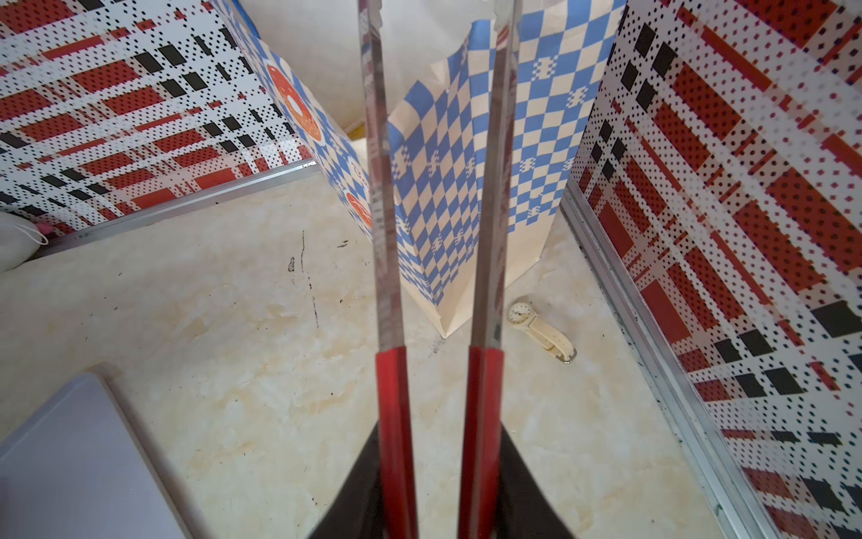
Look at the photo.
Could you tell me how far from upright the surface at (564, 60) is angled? 2 degrees.
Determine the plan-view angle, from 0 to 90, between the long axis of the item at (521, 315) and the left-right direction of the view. 52 degrees.
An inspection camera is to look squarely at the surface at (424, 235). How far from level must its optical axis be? 2 degrees.
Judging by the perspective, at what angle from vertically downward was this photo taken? 26 degrees.
